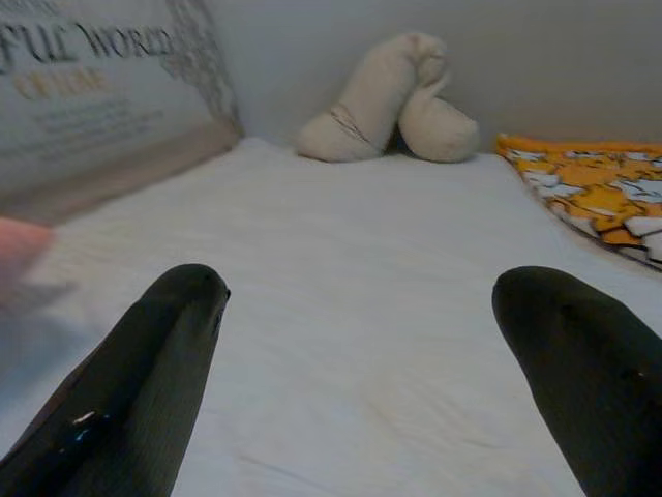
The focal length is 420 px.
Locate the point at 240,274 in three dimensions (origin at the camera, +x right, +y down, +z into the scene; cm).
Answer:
(-11.5, 3.7, 53.9)

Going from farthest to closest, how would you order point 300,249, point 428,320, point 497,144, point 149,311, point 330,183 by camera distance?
point 497,144 > point 330,183 > point 300,249 > point 428,320 > point 149,311

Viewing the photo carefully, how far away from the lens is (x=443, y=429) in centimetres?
31.9

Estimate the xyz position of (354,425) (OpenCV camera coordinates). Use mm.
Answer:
(19, 138, 324)

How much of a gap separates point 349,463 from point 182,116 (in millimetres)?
915

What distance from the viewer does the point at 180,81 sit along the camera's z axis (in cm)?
101.0

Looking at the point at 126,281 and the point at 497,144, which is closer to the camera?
the point at 126,281

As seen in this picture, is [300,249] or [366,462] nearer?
[366,462]

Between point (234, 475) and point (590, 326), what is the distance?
0.915 ft

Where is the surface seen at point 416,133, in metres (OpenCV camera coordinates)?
(0.212, -0.276, 1.023)

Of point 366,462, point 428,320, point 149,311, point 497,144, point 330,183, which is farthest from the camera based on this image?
point 497,144

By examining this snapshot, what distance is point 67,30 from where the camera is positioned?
74.4 centimetres

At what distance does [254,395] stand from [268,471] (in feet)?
0.241

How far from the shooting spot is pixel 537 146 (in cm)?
107.6

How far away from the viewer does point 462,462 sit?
294 mm

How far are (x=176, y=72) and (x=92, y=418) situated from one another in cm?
109.7

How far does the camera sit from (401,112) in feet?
3.407

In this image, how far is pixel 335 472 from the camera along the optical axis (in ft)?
0.941

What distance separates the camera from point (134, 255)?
1.945 feet

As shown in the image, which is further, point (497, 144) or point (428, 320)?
point (497, 144)

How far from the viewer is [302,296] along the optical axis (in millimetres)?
494

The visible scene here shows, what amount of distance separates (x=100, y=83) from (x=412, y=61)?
67.5 cm
